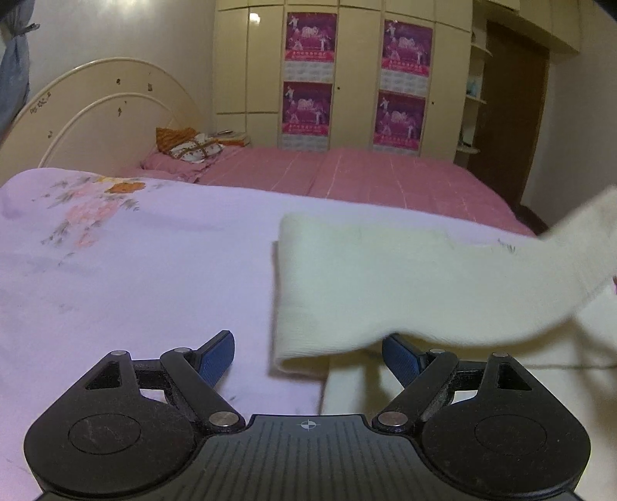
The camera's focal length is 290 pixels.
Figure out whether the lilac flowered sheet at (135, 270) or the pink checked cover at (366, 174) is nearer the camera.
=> the lilac flowered sheet
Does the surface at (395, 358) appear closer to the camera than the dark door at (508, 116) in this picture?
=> yes
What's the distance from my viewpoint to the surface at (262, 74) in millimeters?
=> 1882 millimetres
